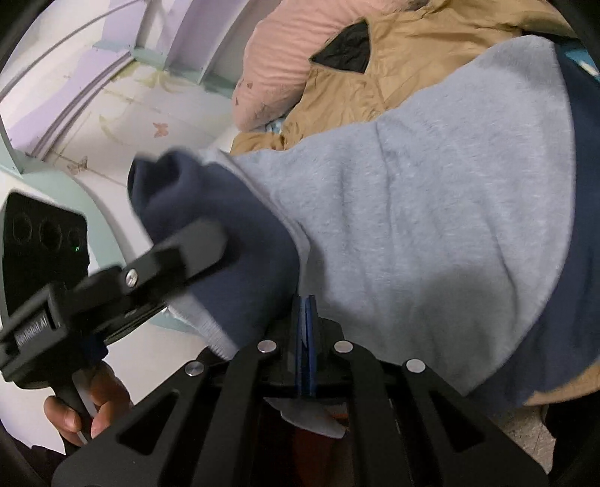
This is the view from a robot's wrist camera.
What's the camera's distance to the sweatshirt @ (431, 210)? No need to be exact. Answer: 122 mm
